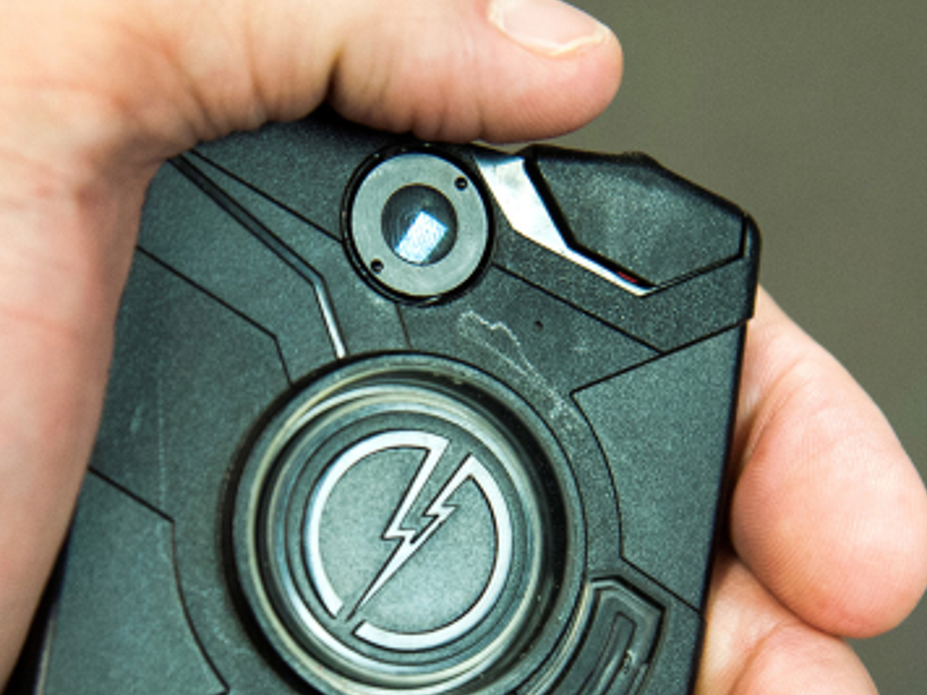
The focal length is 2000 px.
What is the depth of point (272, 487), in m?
0.20
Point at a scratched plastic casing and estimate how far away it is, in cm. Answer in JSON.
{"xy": [385, 565], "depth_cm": 20.7}
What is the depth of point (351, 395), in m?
0.21
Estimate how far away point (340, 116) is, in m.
0.21
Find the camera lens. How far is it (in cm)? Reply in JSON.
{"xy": [419, 226], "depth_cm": 20.7}
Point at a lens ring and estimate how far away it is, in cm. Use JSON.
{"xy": [406, 539], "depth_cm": 20.8}
